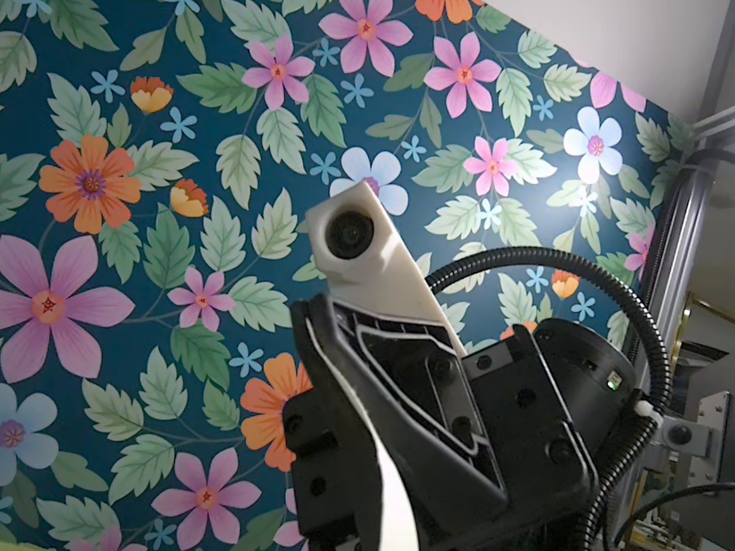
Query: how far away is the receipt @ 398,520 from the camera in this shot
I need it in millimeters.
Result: 112 millimeters
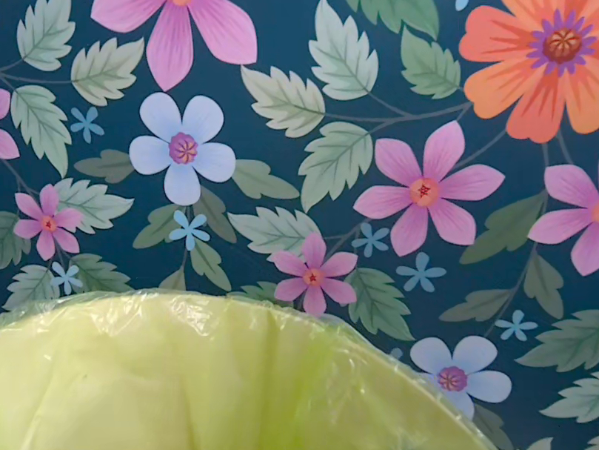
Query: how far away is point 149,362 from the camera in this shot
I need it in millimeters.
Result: 281 millimeters
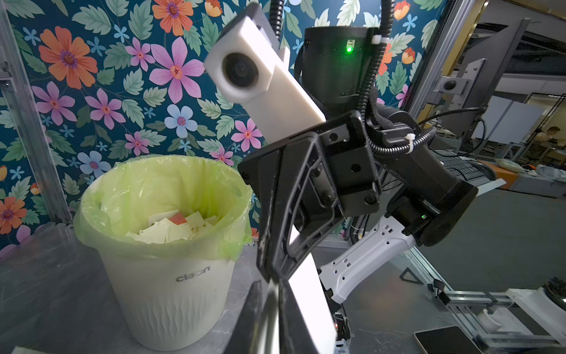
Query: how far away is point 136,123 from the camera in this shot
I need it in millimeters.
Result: 552 millimeters
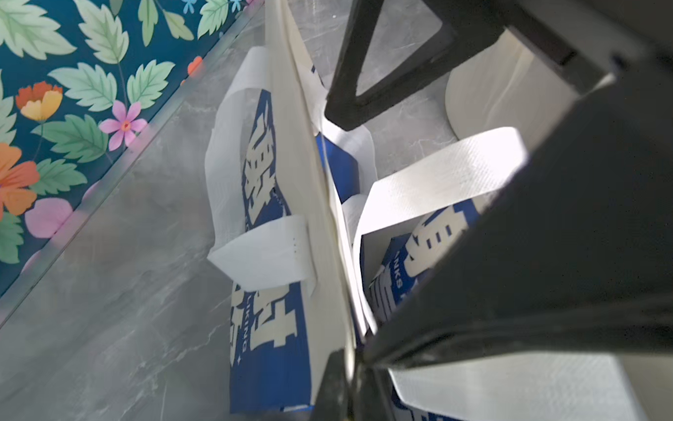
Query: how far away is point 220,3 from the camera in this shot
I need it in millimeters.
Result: 483 millimeters
